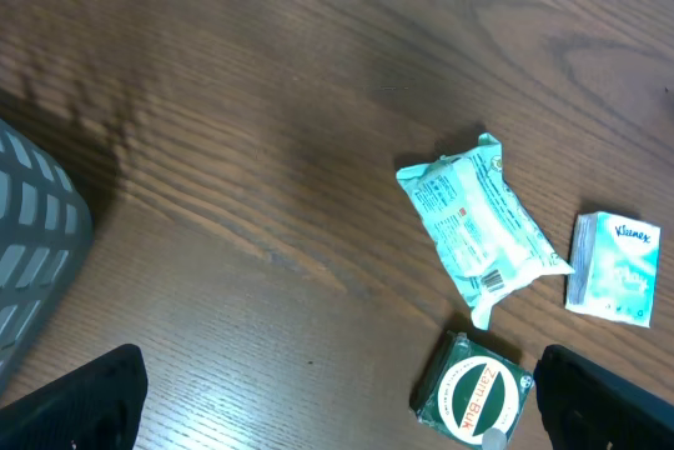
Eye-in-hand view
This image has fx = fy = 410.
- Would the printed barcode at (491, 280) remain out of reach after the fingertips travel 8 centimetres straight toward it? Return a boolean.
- True
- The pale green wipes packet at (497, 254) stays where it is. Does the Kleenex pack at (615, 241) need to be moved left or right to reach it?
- Left.
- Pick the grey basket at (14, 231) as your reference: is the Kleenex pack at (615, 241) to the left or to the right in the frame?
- Right.
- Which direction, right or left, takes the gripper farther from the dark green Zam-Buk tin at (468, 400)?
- Left.
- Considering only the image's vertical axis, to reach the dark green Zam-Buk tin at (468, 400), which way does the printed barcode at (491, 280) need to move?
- Down.
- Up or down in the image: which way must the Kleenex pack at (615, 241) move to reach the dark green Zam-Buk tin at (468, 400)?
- Down.
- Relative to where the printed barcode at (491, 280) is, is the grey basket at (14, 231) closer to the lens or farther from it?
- Closer.
